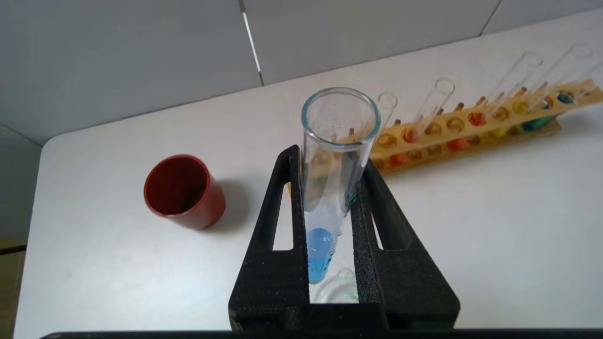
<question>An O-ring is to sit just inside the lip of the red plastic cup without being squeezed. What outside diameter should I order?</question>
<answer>about 76 mm</answer>
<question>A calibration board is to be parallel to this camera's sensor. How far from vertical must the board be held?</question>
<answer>about 65 deg</answer>
